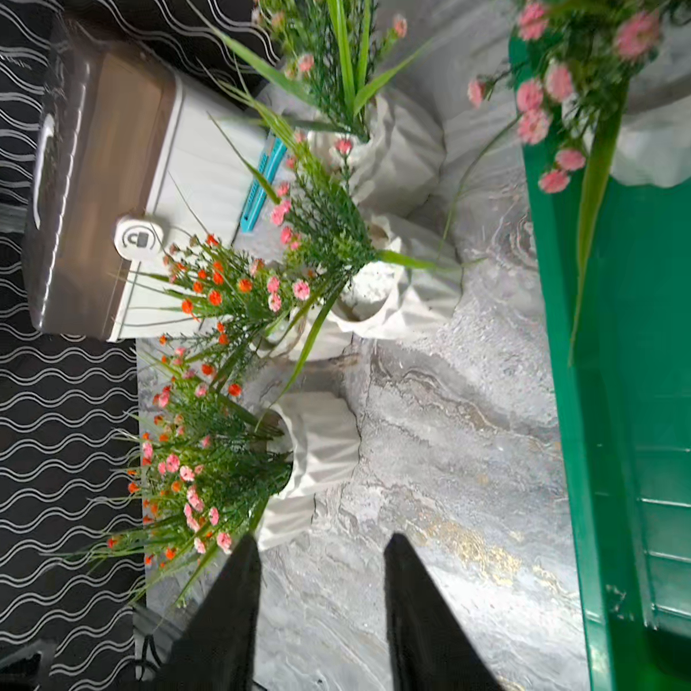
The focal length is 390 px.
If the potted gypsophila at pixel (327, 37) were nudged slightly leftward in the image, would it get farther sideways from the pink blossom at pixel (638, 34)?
yes
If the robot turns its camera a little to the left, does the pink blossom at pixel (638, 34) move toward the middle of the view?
no
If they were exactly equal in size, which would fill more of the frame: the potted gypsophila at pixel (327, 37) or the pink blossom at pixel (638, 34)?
the pink blossom
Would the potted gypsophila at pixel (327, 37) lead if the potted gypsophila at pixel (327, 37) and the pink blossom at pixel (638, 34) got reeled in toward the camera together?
no
